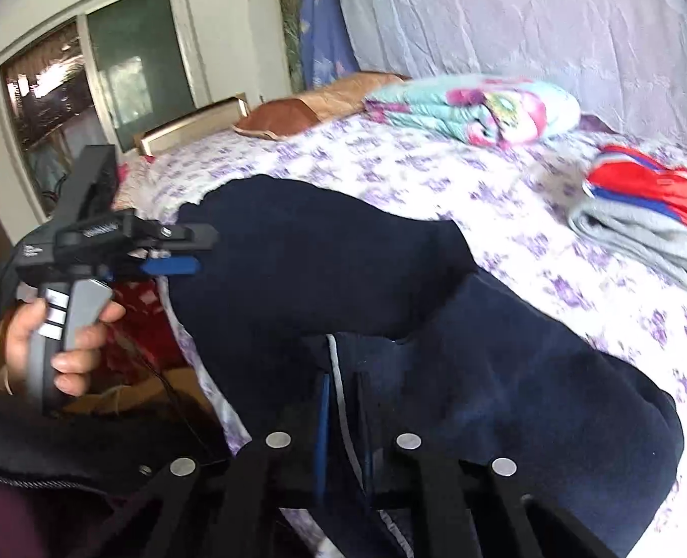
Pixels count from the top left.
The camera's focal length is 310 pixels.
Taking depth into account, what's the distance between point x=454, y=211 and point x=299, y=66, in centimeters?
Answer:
170.0 cm
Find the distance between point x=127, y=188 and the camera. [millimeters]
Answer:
610 mm
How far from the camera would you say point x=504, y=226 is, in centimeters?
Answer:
32.2 cm
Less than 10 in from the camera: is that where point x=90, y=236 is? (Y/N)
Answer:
Y
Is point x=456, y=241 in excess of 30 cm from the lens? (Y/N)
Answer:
N
